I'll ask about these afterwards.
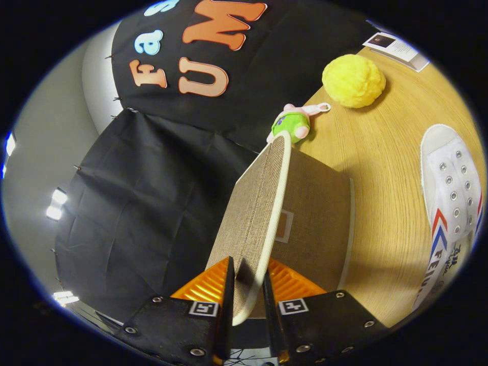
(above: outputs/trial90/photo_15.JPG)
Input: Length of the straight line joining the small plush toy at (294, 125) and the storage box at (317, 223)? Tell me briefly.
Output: That's roughly 36.7 cm.
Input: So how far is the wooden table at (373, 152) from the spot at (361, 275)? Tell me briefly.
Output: They're about 22.7 cm apart.
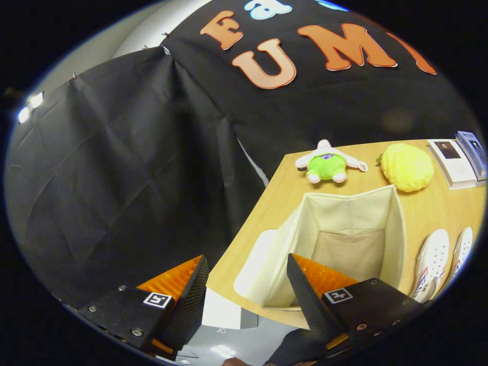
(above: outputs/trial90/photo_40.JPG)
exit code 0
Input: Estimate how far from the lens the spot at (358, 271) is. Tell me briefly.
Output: Looks like 24.2 cm.
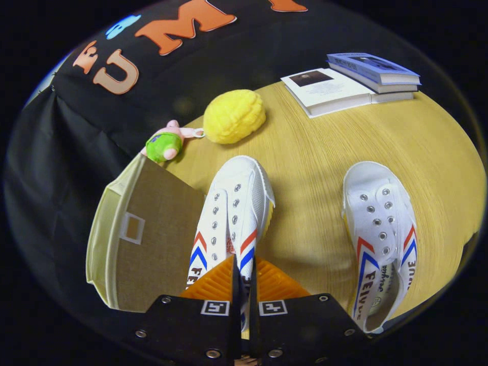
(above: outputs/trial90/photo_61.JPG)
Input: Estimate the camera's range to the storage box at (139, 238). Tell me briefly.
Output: The storage box at (139, 238) sits about 16.2 cm away.
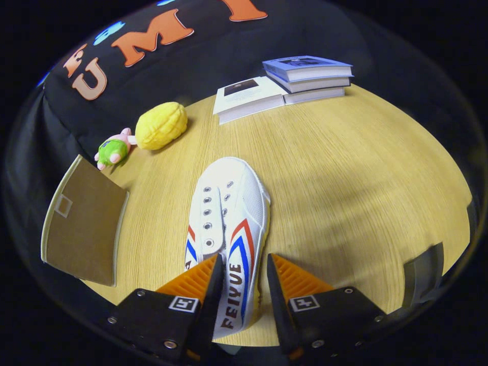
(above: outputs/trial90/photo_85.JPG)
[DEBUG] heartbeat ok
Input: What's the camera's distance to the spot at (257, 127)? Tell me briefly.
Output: Close to 31.0 cm.
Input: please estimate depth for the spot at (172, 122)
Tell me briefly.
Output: Depth: 35.8 cm.
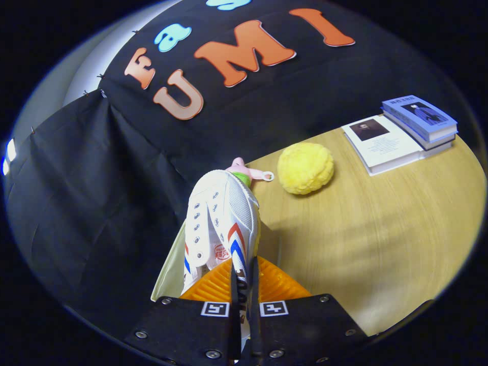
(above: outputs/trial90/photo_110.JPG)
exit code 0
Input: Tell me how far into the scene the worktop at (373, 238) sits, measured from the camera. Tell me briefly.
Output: I'd estimate 22.7 cm.
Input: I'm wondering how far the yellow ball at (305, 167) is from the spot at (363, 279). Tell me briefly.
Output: Looks like 30.3 cm.
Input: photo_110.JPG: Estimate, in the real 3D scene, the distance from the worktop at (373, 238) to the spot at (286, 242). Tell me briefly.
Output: Somewhere around 20.0 cm.
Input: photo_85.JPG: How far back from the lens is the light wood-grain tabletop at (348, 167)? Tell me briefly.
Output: The depth is 18.8 cm.
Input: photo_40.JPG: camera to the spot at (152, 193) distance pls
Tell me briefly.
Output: Approximately 71.6 cm.
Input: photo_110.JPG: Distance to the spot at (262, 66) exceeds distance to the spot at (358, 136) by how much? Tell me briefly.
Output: Just about 11.2 cm.
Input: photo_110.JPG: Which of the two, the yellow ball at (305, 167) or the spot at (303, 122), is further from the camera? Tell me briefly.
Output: The spot at (303, 122) is the more distant one.
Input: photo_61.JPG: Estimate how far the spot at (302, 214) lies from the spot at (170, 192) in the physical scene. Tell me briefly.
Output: About 20.3 cm apart.
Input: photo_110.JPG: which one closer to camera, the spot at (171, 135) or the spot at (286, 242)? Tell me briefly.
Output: The closer one is the spot at (286, 242).
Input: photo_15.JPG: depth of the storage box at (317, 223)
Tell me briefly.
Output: Roughly 18.6 cm.
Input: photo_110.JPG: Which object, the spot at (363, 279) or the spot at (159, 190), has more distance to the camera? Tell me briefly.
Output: The spot at (159, 190), it's more distant.
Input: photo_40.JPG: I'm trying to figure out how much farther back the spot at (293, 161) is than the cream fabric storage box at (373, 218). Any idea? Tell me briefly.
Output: Estimated 50.4 cm.
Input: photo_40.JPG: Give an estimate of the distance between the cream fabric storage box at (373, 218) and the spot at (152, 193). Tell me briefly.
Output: 84.1 cm or so.
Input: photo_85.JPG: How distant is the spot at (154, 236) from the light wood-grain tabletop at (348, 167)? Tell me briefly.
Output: About 30.9 cm apart.
